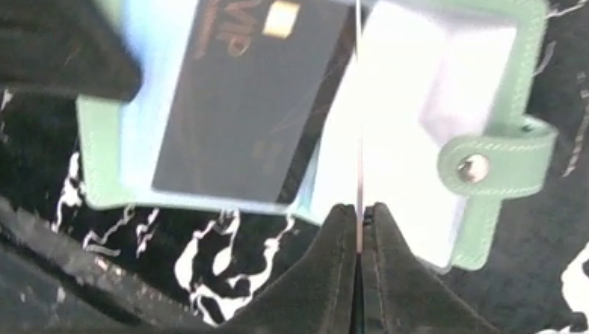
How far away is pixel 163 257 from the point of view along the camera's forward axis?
30.8cm

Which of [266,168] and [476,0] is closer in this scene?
[476,0]

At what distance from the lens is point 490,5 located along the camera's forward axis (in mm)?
207

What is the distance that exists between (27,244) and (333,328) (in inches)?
11.63

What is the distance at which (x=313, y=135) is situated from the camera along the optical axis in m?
0.242

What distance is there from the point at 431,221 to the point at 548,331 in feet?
0.223

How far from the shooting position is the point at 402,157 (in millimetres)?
230

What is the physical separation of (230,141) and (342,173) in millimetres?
47

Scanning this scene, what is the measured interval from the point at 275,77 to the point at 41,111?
0.134 m

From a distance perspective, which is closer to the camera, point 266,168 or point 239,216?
point 266,168

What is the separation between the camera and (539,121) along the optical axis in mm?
218

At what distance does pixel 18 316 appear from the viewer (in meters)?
0.363

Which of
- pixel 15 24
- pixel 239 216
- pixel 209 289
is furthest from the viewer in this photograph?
pixel 209 289

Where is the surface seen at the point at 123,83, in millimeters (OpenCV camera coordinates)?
(-55, -27, 219)

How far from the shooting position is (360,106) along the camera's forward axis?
234mm

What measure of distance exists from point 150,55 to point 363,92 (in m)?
0.073

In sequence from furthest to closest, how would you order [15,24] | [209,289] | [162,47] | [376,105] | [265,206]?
[209,289] → [265,206] → [376,105] → [162,47] → [15,24]

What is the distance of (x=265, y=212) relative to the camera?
0.258m

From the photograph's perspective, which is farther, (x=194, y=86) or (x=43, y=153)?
(x=43, y=153)

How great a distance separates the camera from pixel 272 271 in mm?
287

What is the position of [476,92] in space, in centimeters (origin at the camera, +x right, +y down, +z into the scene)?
(6.1, -2.5, 21.2)

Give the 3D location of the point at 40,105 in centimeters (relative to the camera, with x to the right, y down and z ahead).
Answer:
(-11.2, -2.8, 30.3)

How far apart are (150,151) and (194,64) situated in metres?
0.039
